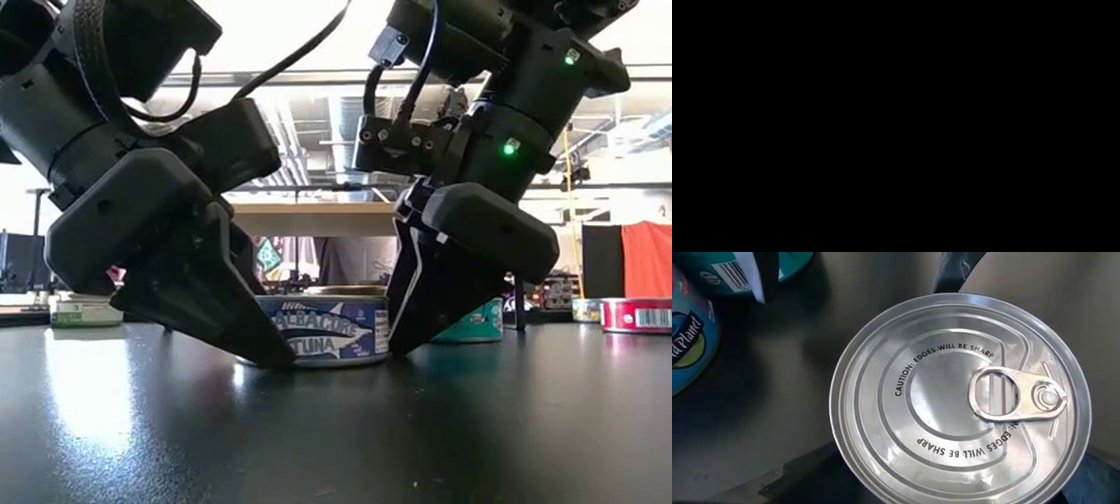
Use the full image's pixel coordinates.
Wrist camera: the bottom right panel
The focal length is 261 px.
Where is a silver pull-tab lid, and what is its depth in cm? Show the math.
Location: (961, 409)
Edges: (829, 410), (1090, 410)
Apparent span = 1090 - 829 = 261 px
Physical span ≈ 7.8 cm
Distance = focal length × physical span / apparent span = 261 × 7.8 / 261 = 7.8 cm
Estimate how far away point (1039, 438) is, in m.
0.074
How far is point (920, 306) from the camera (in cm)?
8.9
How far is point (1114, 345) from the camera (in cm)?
12.3
